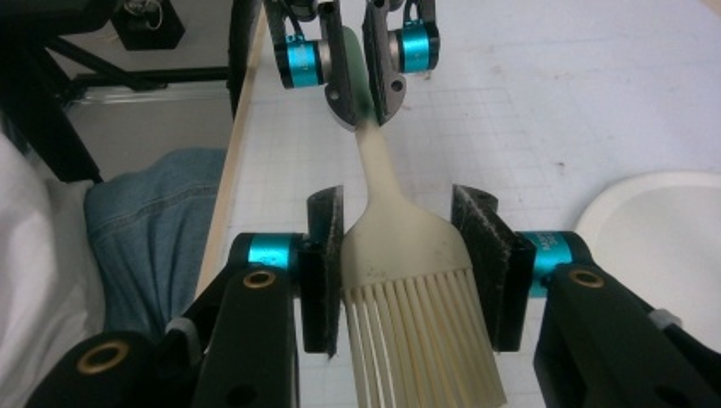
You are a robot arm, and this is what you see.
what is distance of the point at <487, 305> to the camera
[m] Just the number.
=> 0.086
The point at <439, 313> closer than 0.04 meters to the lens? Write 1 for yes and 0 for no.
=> 0
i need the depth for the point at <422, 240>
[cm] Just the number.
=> 8.8
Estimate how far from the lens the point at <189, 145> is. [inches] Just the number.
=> 47.8
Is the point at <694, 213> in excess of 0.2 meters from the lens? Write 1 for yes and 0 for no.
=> 1
